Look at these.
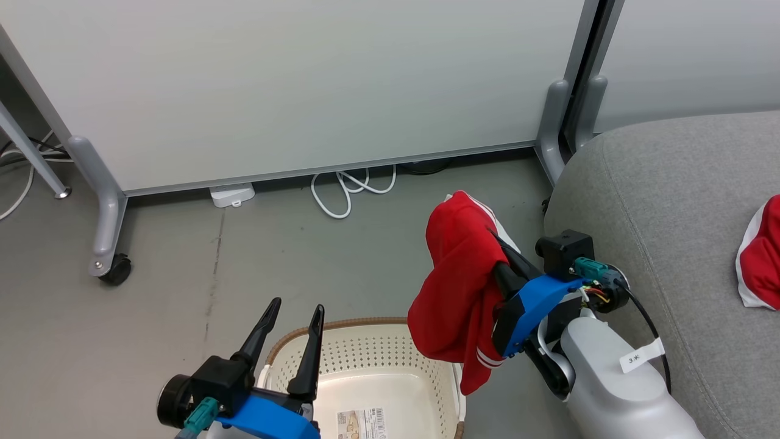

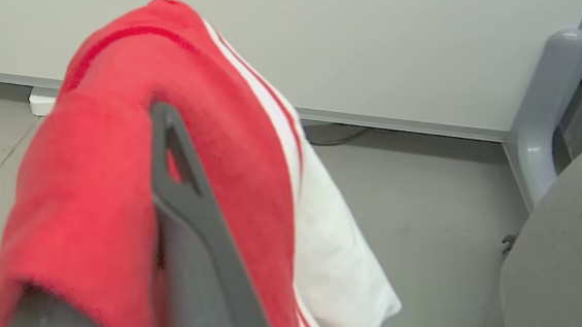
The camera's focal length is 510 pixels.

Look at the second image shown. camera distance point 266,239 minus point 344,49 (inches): -22.8
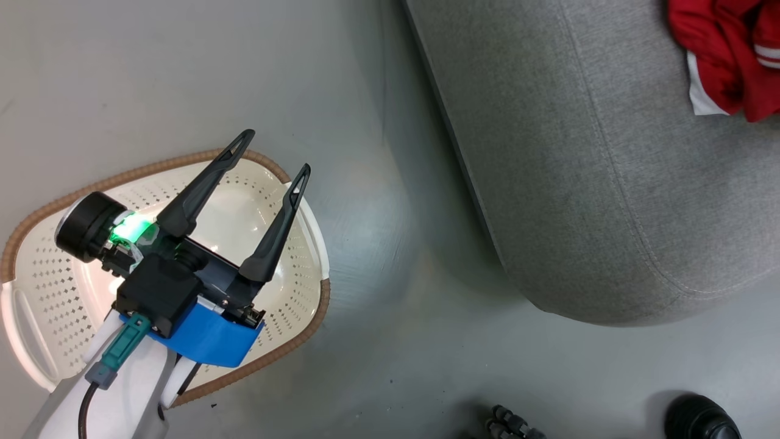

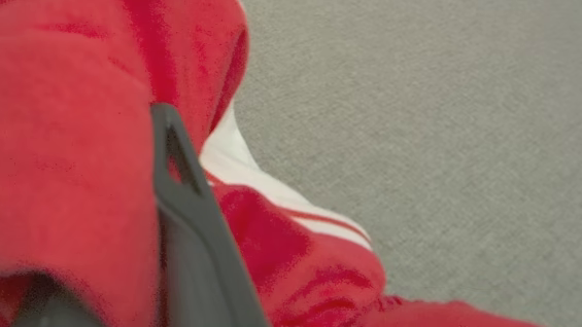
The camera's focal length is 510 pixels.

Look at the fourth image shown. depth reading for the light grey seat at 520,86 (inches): 15.2
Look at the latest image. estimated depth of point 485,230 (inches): 10.8
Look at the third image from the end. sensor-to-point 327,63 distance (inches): 28.1
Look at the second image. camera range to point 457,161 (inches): 32.8
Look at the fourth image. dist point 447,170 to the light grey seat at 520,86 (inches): 5.0
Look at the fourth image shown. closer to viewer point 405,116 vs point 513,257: point 513,257
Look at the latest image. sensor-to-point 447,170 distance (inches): 11.6
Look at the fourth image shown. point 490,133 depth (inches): 13.1
